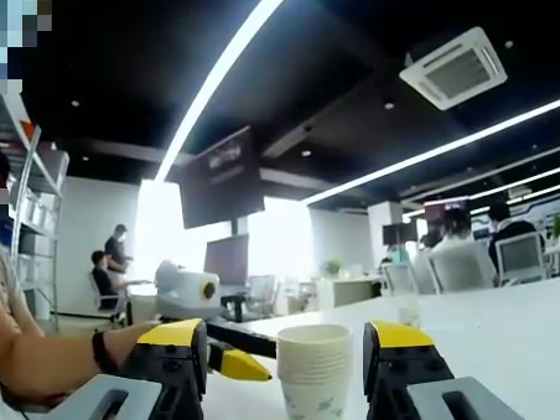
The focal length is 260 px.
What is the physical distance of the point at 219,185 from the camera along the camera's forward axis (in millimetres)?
1199

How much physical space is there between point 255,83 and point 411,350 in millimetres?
3326

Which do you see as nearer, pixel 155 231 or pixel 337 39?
pixel 337 39

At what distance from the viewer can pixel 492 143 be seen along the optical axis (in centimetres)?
388.0

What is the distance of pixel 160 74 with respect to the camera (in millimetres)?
2522

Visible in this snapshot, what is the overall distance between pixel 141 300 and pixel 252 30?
2.81 metres

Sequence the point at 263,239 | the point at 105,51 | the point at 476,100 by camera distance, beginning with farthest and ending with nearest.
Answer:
1. the point at 263,239
2. the point at 476,100
3. the point at 105,51

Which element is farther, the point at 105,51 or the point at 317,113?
the point at 317,113

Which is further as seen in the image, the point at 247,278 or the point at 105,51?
the point at 105,51

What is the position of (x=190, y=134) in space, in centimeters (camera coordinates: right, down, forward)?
(-144.8, -121.7, 394.3)

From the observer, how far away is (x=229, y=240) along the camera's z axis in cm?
123.0

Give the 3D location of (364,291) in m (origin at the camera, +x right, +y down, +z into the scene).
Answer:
(1.624, 1.571, 4.685)

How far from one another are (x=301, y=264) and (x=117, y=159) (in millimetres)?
4674

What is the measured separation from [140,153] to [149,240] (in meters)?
1.73

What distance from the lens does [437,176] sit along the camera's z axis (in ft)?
18.50

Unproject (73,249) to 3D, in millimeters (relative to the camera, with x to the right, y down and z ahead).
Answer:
(-3803, 747, 3705)

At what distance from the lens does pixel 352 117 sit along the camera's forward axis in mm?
3674

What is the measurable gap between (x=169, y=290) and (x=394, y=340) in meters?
0.28

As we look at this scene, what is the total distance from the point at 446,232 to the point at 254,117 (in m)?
2.99

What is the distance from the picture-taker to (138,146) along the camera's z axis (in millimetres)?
3718

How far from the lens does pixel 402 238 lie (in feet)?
16.00

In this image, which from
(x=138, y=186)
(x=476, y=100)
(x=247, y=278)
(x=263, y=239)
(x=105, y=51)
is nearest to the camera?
(x=247, y=278)

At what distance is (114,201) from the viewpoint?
447.1 cm
